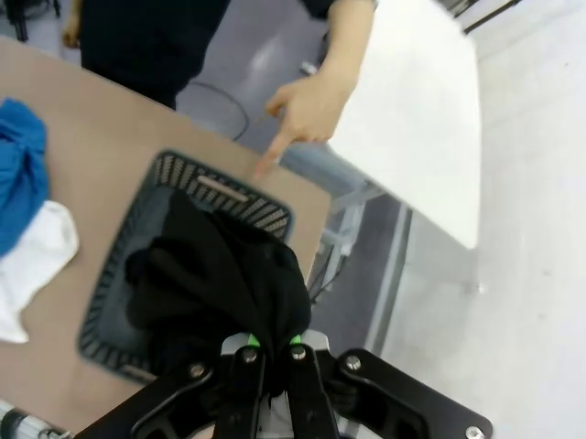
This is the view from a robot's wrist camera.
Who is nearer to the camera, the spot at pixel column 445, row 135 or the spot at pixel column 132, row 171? The spot at pixel column 132, row 171.
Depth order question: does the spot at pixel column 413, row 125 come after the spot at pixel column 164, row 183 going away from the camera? Yes.
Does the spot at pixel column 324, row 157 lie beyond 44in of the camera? Yes.
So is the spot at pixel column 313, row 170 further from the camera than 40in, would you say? Yes.
